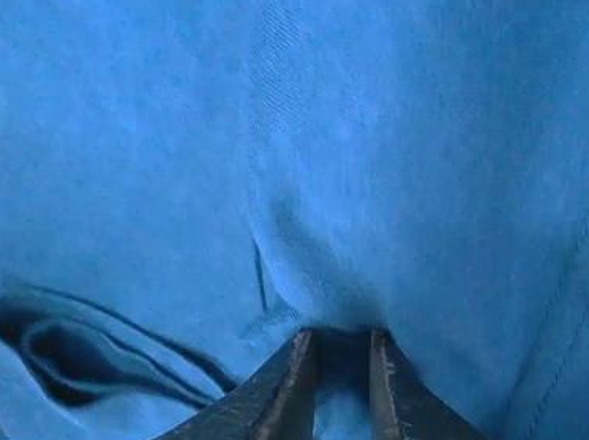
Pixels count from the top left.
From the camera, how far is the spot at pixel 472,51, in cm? about 11.2 cm
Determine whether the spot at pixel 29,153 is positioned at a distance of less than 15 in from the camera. yes
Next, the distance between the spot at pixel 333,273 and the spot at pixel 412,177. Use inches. about 1.1 in
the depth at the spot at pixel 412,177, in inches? about 4.8 in
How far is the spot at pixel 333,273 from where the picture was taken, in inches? about 5.3 in
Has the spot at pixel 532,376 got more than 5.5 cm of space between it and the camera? yes
